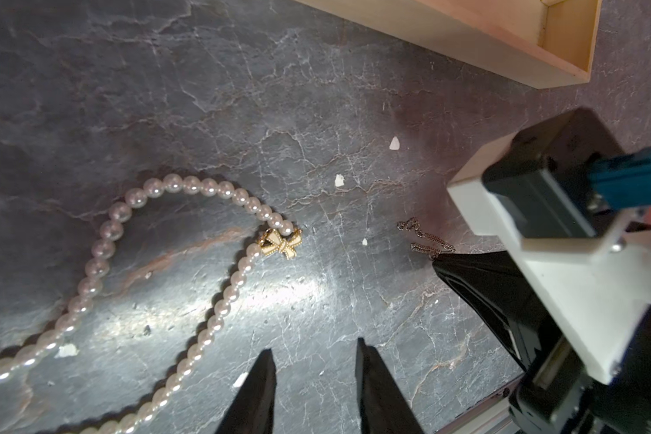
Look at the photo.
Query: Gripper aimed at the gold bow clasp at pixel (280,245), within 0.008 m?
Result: No
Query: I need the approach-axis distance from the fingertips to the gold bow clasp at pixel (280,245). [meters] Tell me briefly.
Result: 0.064 m from the fingertips.
